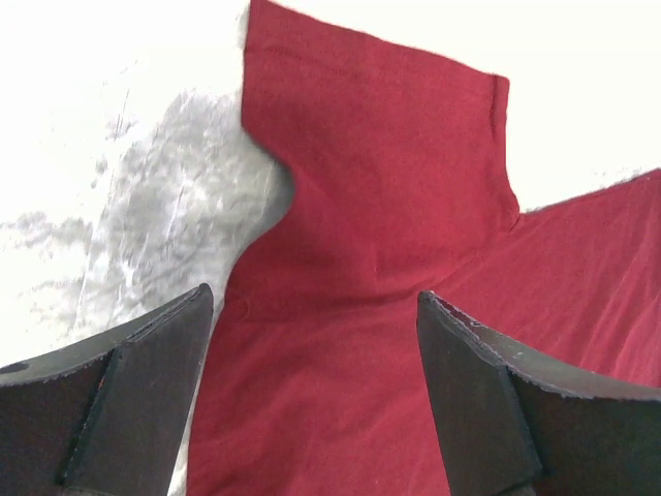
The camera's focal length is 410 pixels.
I want to know how far the spot at pixel (135, 331) is from the camera. 0.100 metres.
I need the actual distance from the spot at pixel (405, 26) to the spot at pixel (443, 395), not the on-screen one. 0.199 metres.
Can you estimate how far the spot at pixel (135, 331) is from the spot at pixel (272, 172)? 0.117 metres.
How far from the camera would you say the spot at pixel (443, 395) is? 0.114 metres.
which is deeper the spot at pixel (365, 185) or the spot at pixel (600, 168) The spot at pixel (600, 168).
How far back from the lens is the spot at pixel (272, 172)? 0.199 metres.
i need the depth for the spot at pixel (489, 42) 0.259 metres.
